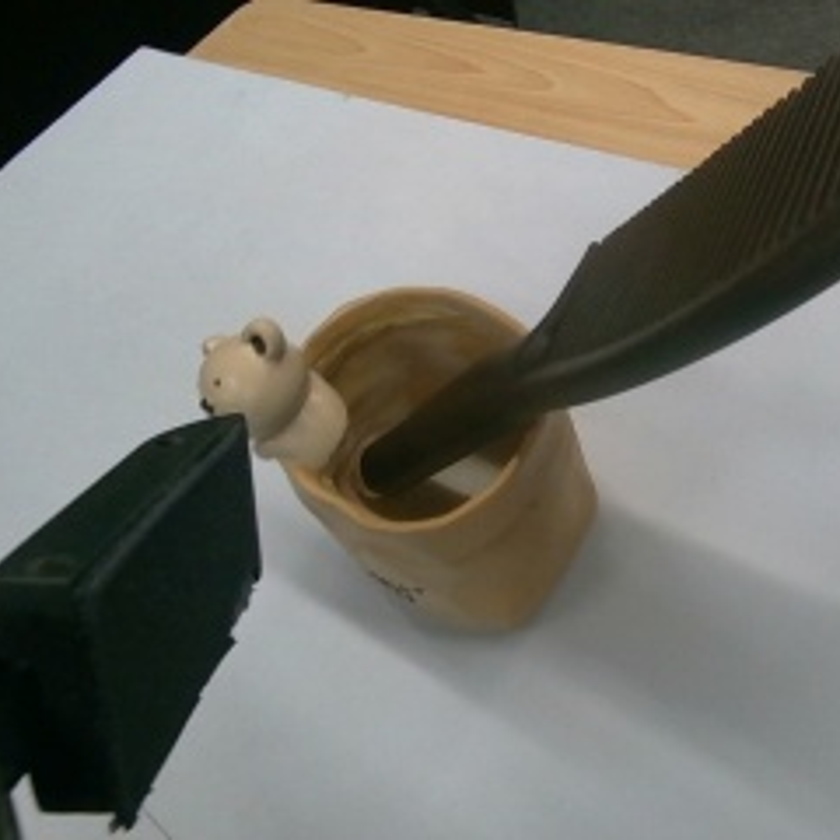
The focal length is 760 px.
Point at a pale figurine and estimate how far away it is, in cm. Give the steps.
Pixel: (260, 383)
Opposite edges: (213, 337), (329, 453)
Size in the image = sqrt((329 - 213)^2 + (453 - 337)^2) = 164 px
True size ≈ 3.9 cm
Distance from the camera = focal length * true size / size in the image = 760 * 3.9 / 164 = 18.1 cm
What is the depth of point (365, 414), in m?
0.225
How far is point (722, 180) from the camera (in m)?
0.119
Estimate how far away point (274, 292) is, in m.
0.340
